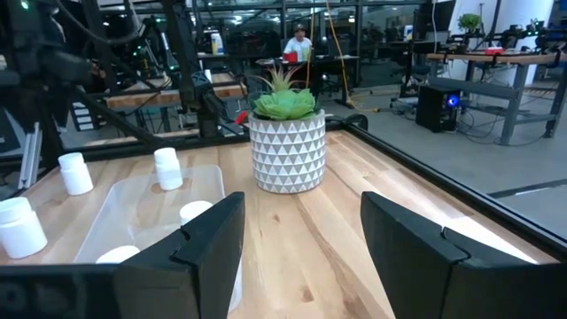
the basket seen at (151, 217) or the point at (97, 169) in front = basket seen at (151, 217)
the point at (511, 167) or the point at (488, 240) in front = point at (488, 240)
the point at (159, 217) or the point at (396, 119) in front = point at (159, 217)
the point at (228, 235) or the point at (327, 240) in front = point at (228, 235)
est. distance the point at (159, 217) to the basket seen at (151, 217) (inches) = 0.5
